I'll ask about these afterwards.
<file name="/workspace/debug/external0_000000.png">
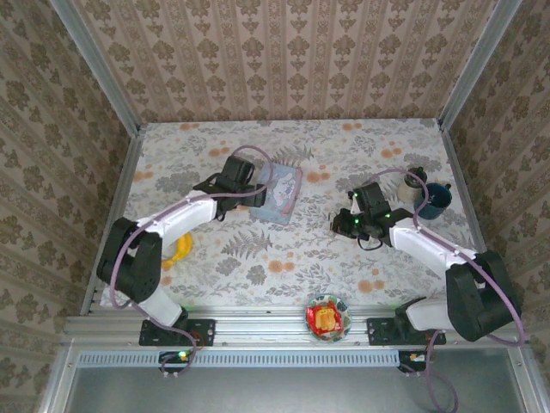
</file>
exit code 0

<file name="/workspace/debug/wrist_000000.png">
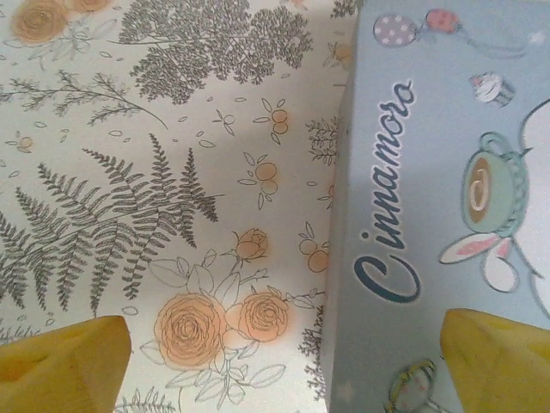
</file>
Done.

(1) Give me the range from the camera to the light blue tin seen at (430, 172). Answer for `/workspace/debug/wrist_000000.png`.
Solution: That's 12.1 centimetres.
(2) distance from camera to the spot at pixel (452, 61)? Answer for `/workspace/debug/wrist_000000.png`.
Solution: About 12.9 centimetres from the camera.
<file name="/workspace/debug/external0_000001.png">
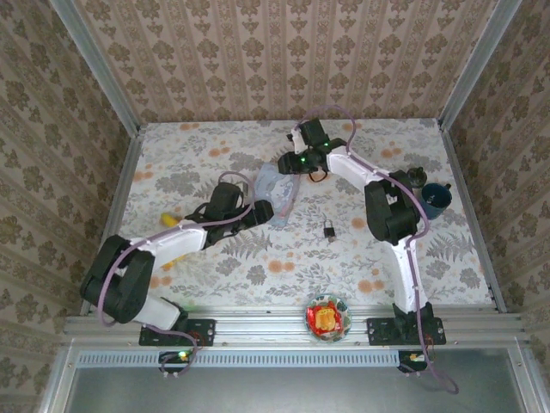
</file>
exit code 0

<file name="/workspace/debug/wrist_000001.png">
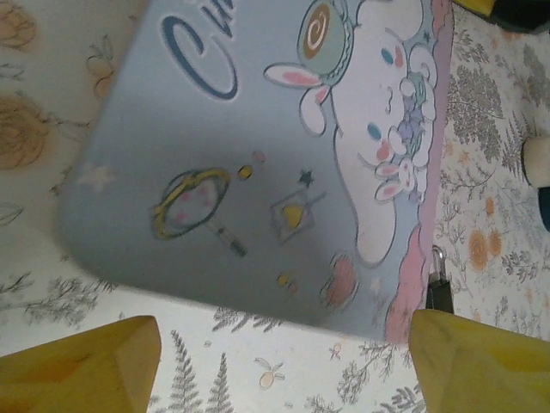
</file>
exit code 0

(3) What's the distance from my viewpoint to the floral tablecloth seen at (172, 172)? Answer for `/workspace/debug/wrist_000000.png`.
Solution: I'd say 20.5 centimetres.
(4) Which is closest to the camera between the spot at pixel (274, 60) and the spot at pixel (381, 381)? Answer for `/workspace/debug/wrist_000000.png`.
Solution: Closer: the spot at pixel (381, 381)
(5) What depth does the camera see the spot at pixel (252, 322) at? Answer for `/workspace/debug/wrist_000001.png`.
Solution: Roughly 17.1 centimetres from the viewpoint.
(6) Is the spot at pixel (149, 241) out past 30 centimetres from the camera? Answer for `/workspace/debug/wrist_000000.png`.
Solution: nope
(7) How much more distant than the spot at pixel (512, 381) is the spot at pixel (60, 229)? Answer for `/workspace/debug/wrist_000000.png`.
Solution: Depth difference is 13.4 centimetres.
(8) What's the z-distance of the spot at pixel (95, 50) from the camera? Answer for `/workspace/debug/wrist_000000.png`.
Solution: 22.8 centimetres from the camera.
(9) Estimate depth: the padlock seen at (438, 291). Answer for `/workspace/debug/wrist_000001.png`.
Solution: It's roughly 25.8 centimetres from the lens.
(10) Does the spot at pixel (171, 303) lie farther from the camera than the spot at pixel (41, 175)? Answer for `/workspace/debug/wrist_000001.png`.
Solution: yep
